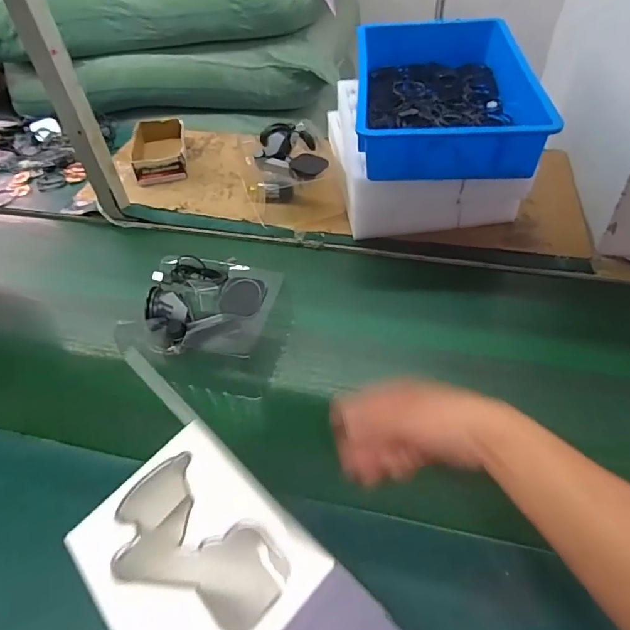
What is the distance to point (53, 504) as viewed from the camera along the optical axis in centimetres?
66.7

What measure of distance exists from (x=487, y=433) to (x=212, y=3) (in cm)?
160.6

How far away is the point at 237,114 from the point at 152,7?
470 millimetres

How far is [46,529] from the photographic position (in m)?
0.66

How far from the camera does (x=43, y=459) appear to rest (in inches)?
26.23

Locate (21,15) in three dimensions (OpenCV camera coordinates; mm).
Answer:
(-405, -415, 590)

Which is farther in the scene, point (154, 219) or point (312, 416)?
point (154, 219)

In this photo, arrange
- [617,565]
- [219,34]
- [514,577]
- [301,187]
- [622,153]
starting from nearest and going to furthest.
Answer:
[617,565] < [514,577] < [622,153] < [301,187] < [219,34]

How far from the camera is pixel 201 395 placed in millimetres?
645

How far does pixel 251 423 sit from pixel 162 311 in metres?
0.19

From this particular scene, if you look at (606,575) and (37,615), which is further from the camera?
(37,615)

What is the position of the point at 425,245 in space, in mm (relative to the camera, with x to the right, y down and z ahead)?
(195, -128, 816)

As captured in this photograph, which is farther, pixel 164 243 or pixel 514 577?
pixel 164 243

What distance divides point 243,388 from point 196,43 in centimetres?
145.5

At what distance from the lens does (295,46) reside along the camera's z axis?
1.55 meters

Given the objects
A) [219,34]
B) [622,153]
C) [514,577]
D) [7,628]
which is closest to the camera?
[514,577]

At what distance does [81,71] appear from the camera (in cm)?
163.3

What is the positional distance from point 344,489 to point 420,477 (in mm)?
91

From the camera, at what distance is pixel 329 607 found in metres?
0.39

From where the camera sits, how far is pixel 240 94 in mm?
1688

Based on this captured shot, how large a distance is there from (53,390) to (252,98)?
1367 millimetres

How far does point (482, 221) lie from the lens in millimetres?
774

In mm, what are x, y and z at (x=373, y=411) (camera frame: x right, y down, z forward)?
(59, 93, 484)
